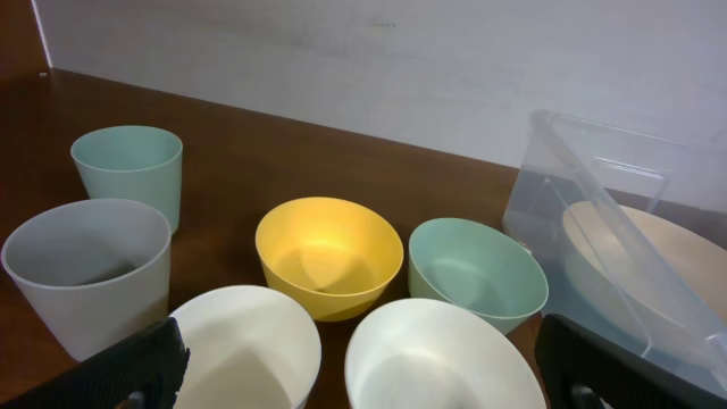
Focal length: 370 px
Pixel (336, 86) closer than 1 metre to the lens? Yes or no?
yes
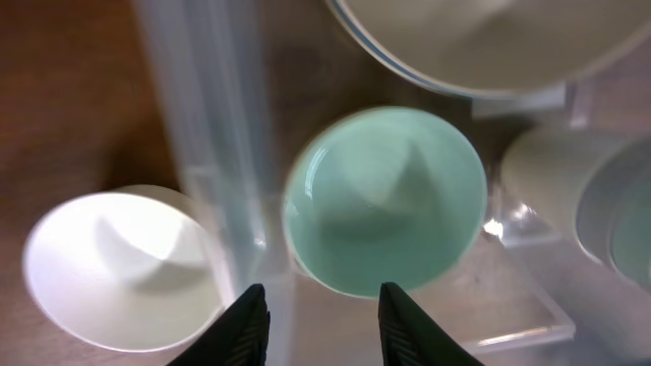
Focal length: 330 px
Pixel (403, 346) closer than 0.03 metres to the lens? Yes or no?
no
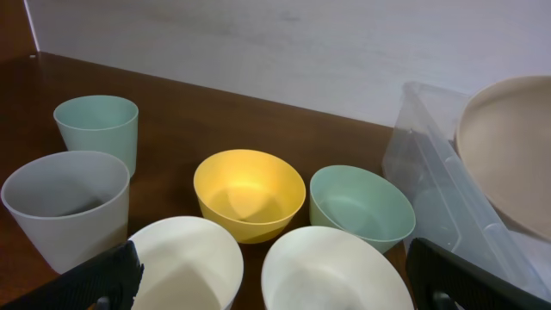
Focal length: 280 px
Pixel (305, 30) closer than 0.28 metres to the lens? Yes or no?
no
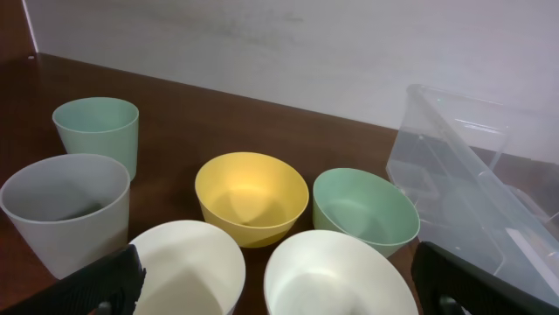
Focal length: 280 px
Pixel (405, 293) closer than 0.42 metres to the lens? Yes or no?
yes
